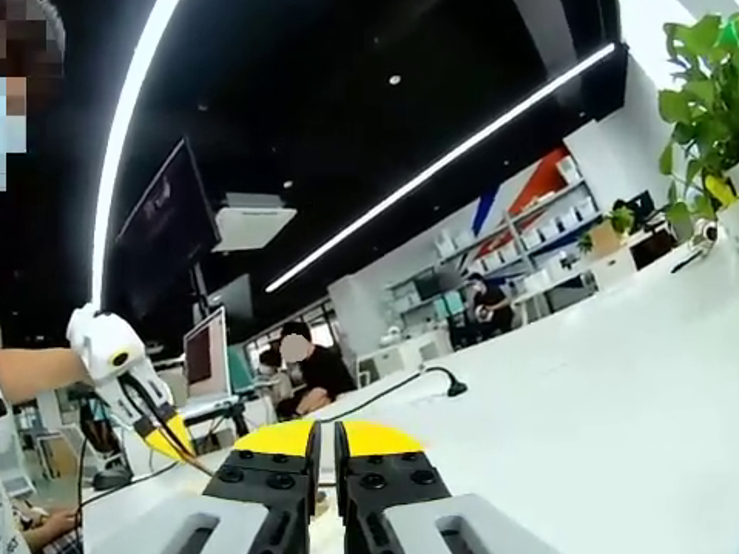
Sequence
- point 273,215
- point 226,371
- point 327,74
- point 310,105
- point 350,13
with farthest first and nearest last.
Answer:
1. point 273,215
2. point 310,105
3. point 327,74
4. point 350,13
5. point 226,371

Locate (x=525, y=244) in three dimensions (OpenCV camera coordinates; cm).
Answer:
(235.2, -47.0, 447.7)

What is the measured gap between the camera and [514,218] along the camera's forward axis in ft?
15.043

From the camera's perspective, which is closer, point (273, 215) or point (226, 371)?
point (226, 371)

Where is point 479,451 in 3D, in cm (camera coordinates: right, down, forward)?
(11.6, 17.5, 28.3)

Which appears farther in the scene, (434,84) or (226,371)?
(434,84)

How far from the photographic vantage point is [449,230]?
543.2 centimetres

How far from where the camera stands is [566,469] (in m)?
0.173

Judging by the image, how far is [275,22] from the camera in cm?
166.1

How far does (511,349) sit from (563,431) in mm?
540

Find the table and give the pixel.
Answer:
[642,412]

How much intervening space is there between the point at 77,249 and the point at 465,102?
474.4cm

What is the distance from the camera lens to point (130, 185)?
7.859 ft

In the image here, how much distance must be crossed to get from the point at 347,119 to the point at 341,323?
371.2 cm

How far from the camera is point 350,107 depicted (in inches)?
107.82

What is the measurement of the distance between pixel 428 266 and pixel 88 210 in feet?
16.517

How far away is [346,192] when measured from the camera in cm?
401.6

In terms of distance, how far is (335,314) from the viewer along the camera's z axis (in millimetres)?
5842
